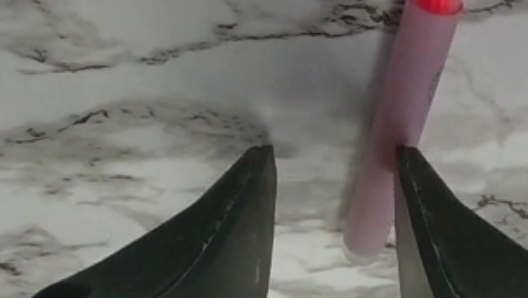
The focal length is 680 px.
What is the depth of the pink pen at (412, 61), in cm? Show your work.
Actual span ≈ 1.2 cm
Endpoints: (387, 54), (442, 70)
Apparent span = sqrt((442 - 387)^2 + (70 - 54)^2) = 57 px
Distance from the camera = focal length * actual span / apparent span = 680 * 1.2 / 57 = 14.3 cm
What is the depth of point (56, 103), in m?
0.132
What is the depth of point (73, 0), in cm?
11.8
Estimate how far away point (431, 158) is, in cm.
17.3
